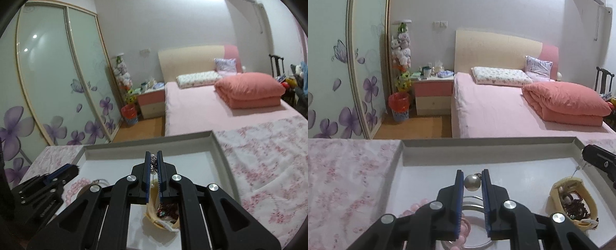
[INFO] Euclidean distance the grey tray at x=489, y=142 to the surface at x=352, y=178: 0.23 m
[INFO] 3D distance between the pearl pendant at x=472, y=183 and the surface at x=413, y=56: 2.06 m
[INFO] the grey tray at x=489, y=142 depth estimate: 0.25 m
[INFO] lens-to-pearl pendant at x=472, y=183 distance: 0.12 m
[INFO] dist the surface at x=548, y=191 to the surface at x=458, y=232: 0.18 m
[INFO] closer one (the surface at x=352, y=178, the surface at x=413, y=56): The surface at x=352, y=178
